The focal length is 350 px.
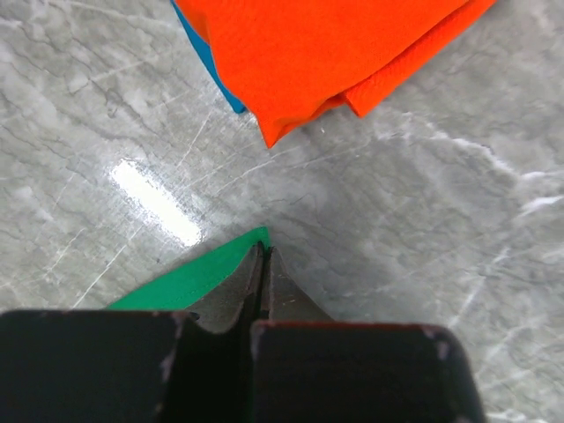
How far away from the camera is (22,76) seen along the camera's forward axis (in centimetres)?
16.7

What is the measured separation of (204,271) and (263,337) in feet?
0.522

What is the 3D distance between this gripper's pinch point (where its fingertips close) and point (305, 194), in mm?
44

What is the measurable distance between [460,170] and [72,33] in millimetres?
203

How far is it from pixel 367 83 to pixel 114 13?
123mm

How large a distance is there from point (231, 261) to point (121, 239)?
0.060 m

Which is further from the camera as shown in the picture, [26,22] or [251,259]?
[26,22]

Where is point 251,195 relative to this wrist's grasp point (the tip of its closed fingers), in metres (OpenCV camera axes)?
(-0.009, -0.027, 0.029)

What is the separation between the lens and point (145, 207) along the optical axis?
0.591 ft

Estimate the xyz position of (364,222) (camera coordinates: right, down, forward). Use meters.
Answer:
(0.044, 0.005, 0.181)

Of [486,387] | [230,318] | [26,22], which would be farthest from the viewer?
[486,387]

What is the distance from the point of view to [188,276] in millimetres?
186

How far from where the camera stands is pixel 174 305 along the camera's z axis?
0.622ft

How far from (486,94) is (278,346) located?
0.184 metres

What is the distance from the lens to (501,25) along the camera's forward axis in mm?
162

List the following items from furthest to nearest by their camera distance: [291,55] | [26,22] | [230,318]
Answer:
1. [26,22]
2. [291,55]
3. [230,318]

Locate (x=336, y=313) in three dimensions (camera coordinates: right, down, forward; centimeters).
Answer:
(3.1, 5.5, 19.2)

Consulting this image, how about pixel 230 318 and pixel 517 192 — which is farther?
pixel 517 192

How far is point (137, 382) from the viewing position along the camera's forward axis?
30mm

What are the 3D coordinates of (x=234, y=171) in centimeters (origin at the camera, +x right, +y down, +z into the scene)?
(-2.3, -2.2, 17.6)

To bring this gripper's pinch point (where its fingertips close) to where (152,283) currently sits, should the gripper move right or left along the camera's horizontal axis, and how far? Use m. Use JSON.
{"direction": "left", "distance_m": 0.064}

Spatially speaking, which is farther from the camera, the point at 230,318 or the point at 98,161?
the point at 98,161

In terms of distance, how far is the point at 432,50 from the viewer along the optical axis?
136 mm

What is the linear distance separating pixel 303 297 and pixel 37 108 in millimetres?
168

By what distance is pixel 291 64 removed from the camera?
4.93 inches

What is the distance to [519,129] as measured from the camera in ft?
0.562

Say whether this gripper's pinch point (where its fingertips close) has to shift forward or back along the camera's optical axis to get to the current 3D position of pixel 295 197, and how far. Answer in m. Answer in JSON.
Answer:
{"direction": "forward", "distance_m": 0.029}
